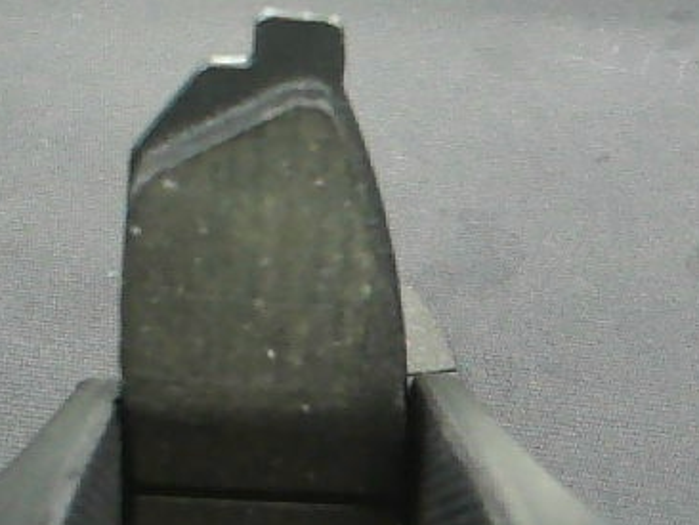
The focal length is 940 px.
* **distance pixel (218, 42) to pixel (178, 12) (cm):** 4.8
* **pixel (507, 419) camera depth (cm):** 38.8
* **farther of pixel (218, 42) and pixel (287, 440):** pixel (218, 42)
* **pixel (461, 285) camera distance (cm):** 43.7
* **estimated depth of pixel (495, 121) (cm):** 52.1
